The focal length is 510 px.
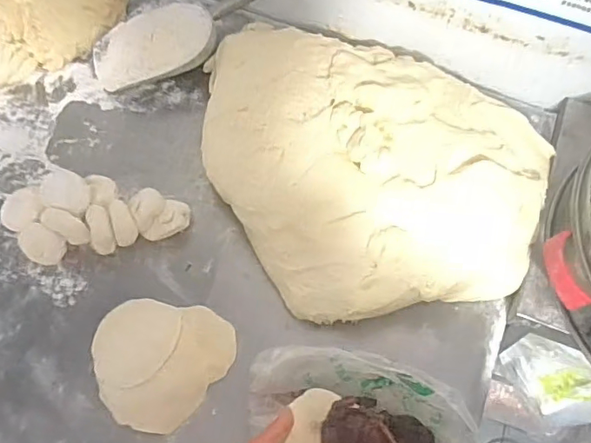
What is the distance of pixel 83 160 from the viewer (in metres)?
0.810

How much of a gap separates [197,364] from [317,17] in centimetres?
61.7

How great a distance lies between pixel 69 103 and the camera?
2.813 ft

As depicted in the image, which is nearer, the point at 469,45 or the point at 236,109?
the point at 236,109

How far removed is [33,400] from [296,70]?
0.555 m

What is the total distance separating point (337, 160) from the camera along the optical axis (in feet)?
2.241

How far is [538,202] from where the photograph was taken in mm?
664

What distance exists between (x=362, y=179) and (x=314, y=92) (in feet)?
0.520

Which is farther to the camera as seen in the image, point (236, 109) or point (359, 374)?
point (236, 109)

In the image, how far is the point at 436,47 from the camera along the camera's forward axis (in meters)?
0.861

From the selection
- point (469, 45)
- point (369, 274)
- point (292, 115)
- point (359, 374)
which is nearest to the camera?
point (359, 374)

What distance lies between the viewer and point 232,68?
0.789m

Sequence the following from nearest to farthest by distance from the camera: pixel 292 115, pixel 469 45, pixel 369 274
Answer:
pixel 369 274, pixel 292 115, pixel 469 45

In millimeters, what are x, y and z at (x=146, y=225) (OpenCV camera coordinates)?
(-204, 6, 729)

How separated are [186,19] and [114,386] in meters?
0.577

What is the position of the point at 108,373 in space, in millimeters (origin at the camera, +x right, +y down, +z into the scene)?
(-230, 190, 648)

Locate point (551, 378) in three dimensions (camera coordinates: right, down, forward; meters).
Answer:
(0.461, 0.282, 0.865)

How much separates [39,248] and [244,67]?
383 millimetres

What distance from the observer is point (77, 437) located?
60.6cm

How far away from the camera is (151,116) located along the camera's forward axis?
0.850 metres

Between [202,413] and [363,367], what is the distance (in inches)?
8.34

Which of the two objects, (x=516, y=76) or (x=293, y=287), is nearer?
(x=293, y=287)

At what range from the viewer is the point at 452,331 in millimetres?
658
